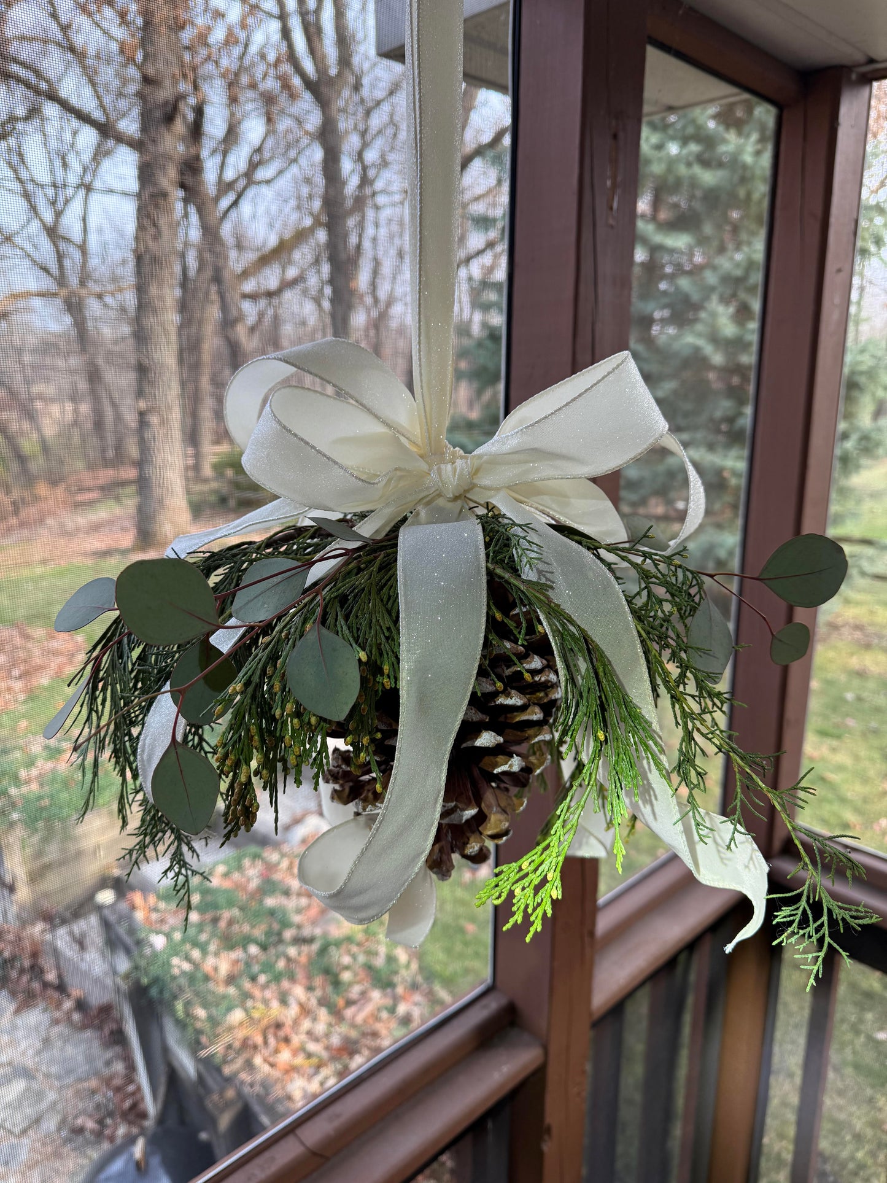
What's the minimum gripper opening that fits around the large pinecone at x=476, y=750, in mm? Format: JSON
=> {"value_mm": 89}
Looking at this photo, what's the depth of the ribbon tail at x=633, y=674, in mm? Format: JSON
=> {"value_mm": 472}
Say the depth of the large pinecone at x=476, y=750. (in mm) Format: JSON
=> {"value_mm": 500}
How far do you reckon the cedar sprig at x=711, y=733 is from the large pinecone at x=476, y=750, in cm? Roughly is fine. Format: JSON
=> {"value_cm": 12}
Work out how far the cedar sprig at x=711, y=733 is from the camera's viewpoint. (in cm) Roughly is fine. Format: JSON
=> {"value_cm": 50}
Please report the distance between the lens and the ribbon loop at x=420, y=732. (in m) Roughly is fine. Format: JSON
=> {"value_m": 0.43}
